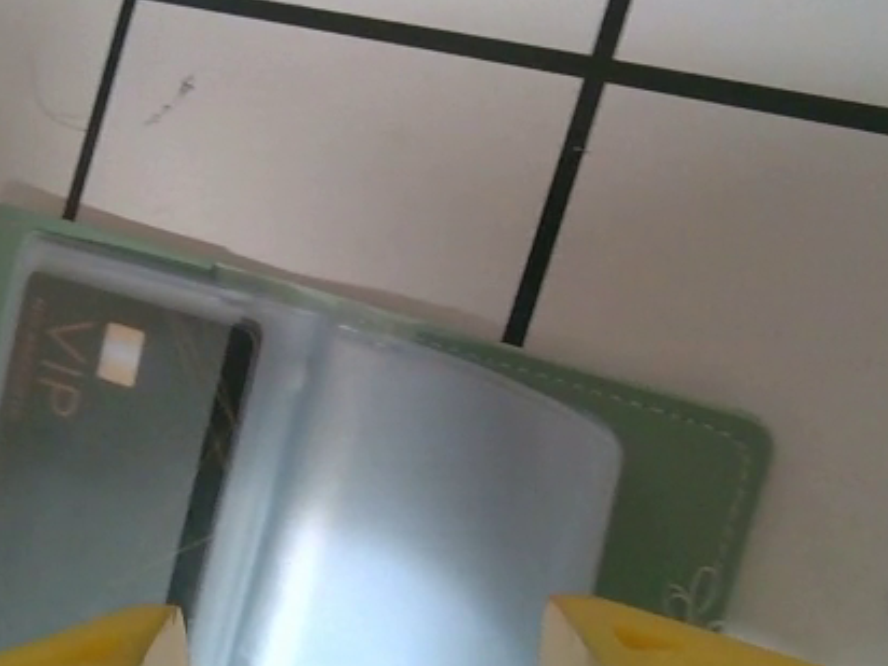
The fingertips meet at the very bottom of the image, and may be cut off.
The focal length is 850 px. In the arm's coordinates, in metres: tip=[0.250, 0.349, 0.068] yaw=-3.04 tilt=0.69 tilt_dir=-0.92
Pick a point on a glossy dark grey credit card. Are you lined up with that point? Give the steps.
Glossy dark grey credit card: at (123, 389)
Going straight down, the gripper lands at: (480, 574)
Error right in the picture ≈ -0.068 m
Error up in the picture ≈ 0.032 m
Picture right, in the arm's axes = (cos(yaw), sin(yaw)) = (cos(-3.04), sin(-3.04)) = (-0.995, -0.101)
Picture up, in the arm's axes = (-sin(yaw), cos(yaw)) = (0.101, -0.995)
Move = error right · picture right + error up · picture up = -0.068 · (-0.995, -0.101) + 0.032 · (0.101, -0.995) = (0.071, -0.025) m
New position = tip + move = (0.250, 0.349) + (0.071, -0.025) = (0.321, 0.324) m
Length of the move = √(0.071² + (-0.025)²) = 0.075 m
Lined up (within 0.02 m)? 0.075 ≥ 0.02, so no
